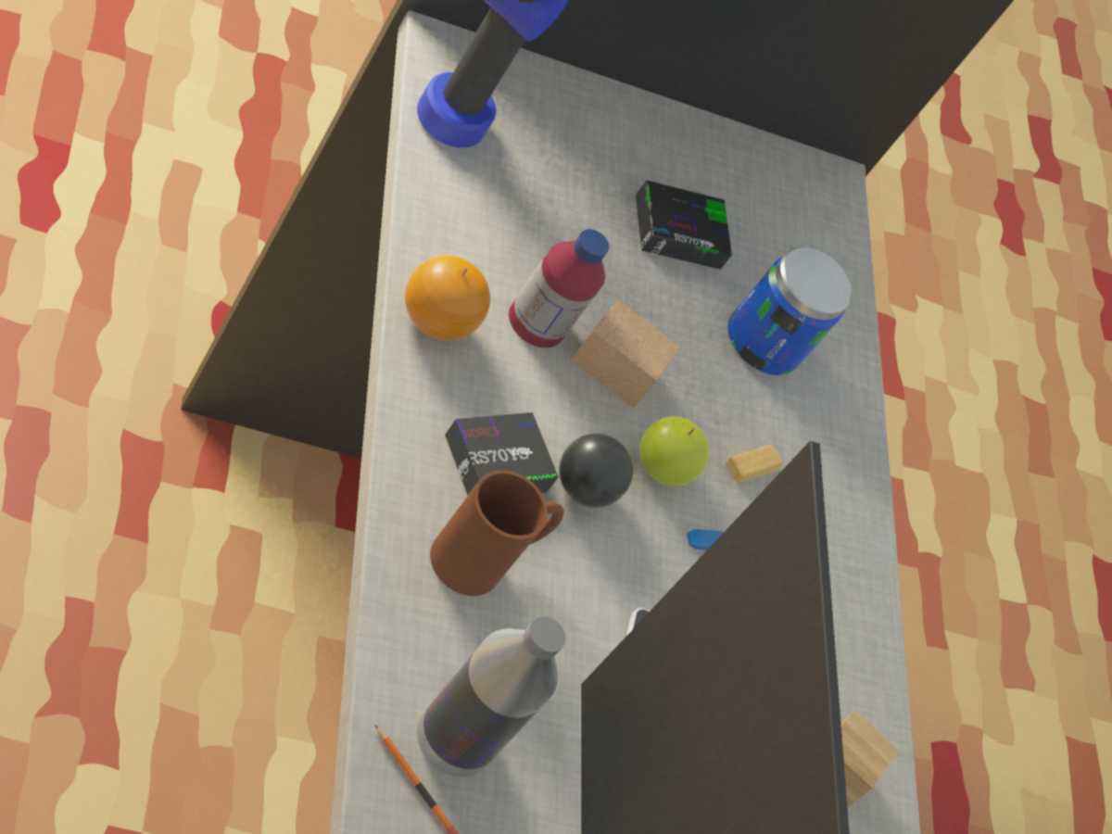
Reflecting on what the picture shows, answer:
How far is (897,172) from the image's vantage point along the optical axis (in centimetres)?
373.0

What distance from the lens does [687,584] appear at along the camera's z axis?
1.680m

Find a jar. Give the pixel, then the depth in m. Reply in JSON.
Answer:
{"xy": [789, 310], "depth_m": 2.165}

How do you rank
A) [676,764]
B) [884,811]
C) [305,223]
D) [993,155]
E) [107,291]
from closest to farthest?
[676,764]
[884,811]
[305,223]
[107,291]
[993,155]

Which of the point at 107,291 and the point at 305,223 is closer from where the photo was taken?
the point at 305,223

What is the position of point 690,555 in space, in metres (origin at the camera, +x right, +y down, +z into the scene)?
(0.123, 0.126, 2.070)

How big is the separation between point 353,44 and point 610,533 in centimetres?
150.7

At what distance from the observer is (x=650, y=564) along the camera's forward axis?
6.705 ft

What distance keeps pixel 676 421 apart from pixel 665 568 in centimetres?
13.6

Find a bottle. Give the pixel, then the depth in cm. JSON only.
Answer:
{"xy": [560, 290], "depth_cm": 206.8}

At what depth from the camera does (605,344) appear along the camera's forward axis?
210.5cm

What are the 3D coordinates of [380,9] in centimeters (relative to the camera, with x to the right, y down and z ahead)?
(-26.4, -61.3, 342.2)

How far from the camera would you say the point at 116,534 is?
272.8 centimetres

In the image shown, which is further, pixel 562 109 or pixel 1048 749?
pixel 1048 749

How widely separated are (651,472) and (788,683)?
0.603 m

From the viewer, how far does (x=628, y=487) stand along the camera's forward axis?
6.655 feet

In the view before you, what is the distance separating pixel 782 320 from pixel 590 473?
0.957ft

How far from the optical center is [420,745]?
72.30 inches

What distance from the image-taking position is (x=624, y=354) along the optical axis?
6.899 feet
